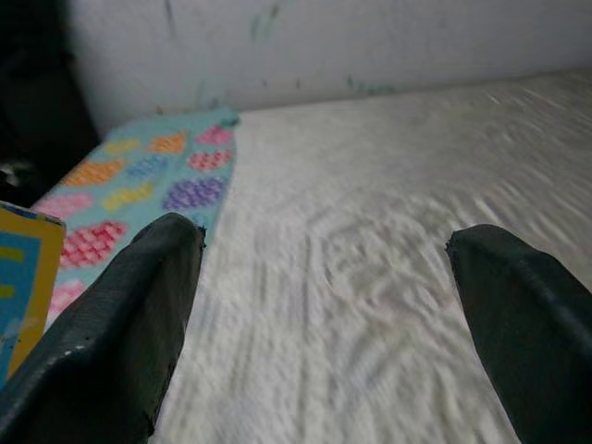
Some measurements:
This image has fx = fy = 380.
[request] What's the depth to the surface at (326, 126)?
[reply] 110.3 cm or so.
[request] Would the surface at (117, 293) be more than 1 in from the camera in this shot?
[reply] Yes
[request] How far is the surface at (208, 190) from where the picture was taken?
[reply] It's roughly 84.8 cm from the lens.
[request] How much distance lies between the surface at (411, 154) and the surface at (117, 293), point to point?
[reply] Straight line: 88.2 cm.
